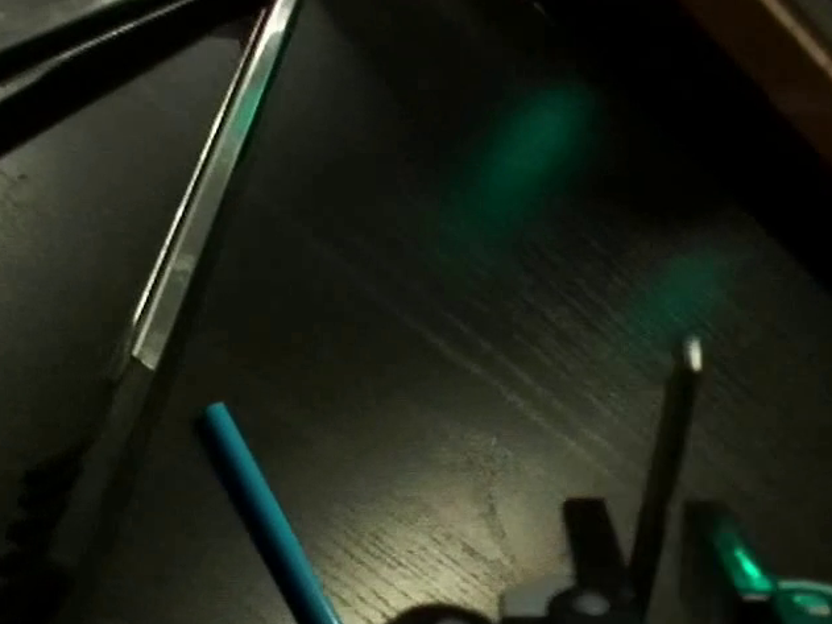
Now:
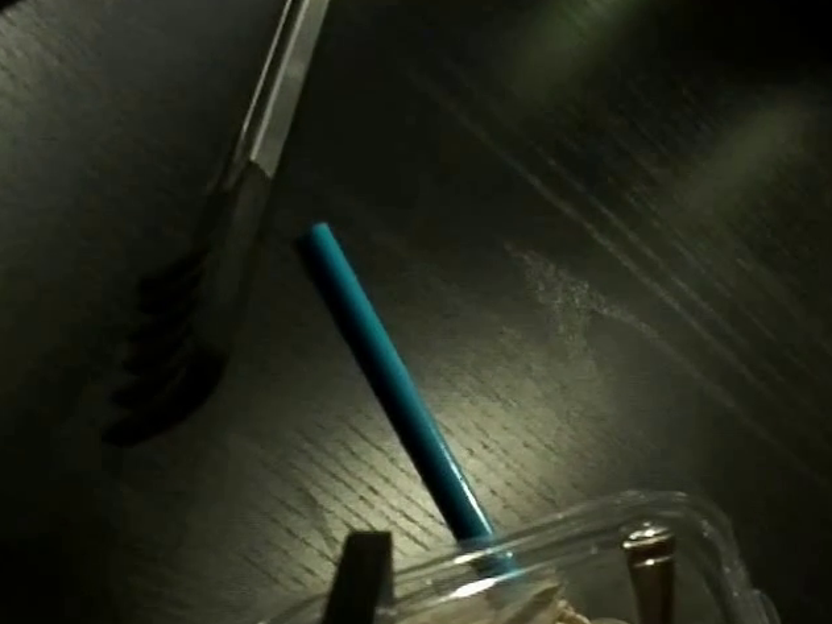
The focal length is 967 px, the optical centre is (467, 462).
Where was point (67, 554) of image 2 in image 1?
out of view
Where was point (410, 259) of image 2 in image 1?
[310, 430]
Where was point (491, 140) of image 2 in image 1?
[396, 307]
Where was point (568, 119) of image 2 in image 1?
[476, 280]
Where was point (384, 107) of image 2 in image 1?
[286, 283]
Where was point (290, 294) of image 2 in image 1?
[184, 475]
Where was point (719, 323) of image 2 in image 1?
[632, 471]
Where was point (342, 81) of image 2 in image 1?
[244, 260]
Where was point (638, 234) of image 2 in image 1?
[548, 388]
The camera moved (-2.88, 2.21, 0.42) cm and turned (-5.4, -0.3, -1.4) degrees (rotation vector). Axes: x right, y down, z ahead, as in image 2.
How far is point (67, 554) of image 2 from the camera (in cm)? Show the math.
Match in image 1: out of view, so can't triangulate
Depth ≈ 21.6 cm
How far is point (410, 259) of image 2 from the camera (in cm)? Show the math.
Match in image 1: (310, 430)
Lens distortion: small
Without the rotation = (310, 430) rotated by (5.4, 0.3, 1.4) degrees = (316, 334)
Parallax in x = 316 - 410 = -94 px
Pixels from centre = 316 - 467 = -151 px
Depth = (focal length × move right - pixels from centre × move ahead) / parallax = (967 × (-2.88) - (-151) × 0.42) / (-94) = (-2784.96 - (-63.42)) / (-94) = -2721.54 / (-94) = 29.0 cm
